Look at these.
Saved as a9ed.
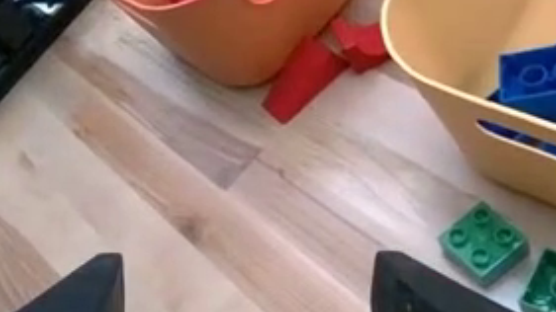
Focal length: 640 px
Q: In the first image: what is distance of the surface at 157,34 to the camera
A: approximately 454 mm
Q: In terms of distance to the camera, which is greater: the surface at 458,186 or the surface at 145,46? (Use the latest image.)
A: the surface at 145,46
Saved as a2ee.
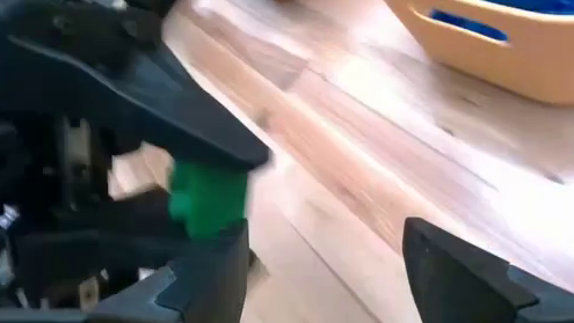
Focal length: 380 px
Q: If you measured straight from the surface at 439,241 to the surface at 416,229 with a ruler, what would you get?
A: approximately 8 mm
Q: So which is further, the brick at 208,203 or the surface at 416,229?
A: the brick at 208,203
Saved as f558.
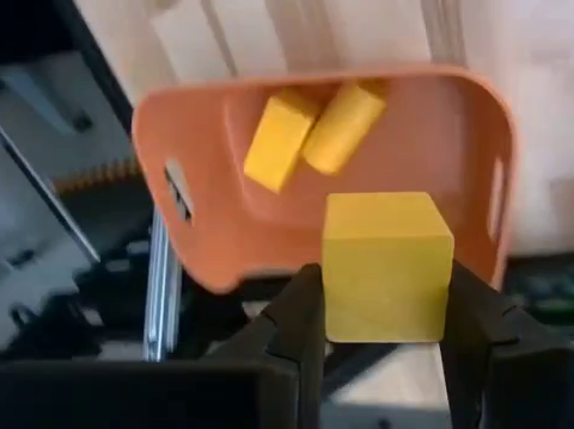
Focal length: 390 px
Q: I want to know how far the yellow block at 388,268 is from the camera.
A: approximately 83 mm
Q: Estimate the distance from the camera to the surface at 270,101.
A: approximately 243 mm
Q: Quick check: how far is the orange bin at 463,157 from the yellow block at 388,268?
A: approximately 189 mm
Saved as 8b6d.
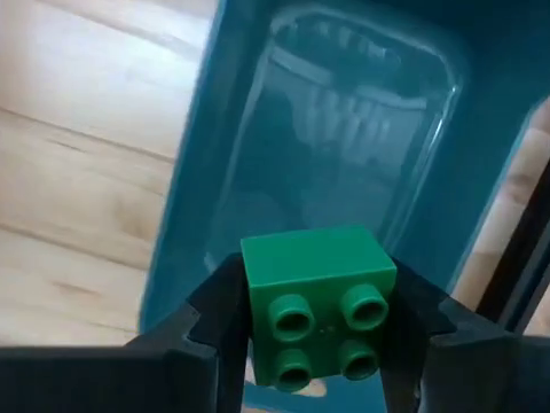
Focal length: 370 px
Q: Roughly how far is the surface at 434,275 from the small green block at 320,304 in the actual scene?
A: approximately 147 mm
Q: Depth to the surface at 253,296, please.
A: approximately 81 mm
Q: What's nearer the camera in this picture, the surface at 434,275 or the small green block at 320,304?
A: the small green block at 320,304
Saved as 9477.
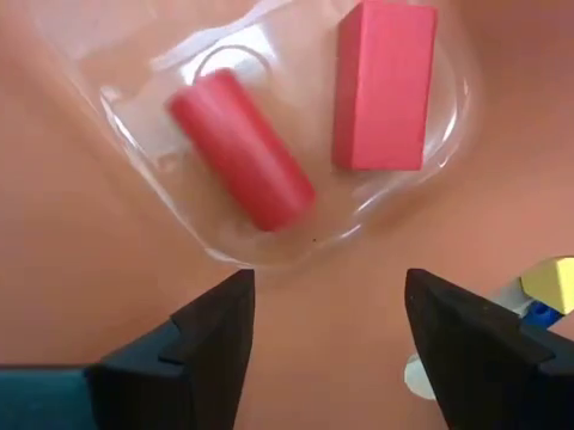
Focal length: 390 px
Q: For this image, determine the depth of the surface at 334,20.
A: approximately 163 mm
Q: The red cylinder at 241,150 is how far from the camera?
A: approximately 137 mm
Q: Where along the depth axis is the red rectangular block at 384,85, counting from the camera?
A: approximately 144 mm
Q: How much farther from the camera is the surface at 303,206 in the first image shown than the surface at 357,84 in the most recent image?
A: 286 mm
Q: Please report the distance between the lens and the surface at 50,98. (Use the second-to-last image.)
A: approximately 204 mm
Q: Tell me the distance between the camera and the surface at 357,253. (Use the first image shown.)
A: approximately 400 mm
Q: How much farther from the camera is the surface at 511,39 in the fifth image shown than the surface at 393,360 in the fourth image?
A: 100 mm
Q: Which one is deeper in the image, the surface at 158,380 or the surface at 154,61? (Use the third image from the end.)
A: the surface at 154,61
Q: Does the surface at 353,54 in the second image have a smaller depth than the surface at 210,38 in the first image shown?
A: yes
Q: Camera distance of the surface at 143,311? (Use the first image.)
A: approximately 437 mm
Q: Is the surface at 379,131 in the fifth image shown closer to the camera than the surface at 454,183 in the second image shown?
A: yes
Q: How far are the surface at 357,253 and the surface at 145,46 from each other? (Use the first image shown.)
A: approximately 291 mm
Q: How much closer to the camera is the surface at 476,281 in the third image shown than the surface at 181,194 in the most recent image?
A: 89 mm
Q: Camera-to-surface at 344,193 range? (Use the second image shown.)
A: approximately 313 mm
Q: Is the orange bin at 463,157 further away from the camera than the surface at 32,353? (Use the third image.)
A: no
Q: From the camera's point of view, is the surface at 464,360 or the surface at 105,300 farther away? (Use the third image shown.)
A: the surface at 105,300
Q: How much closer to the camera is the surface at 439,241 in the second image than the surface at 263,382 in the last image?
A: 118 mm
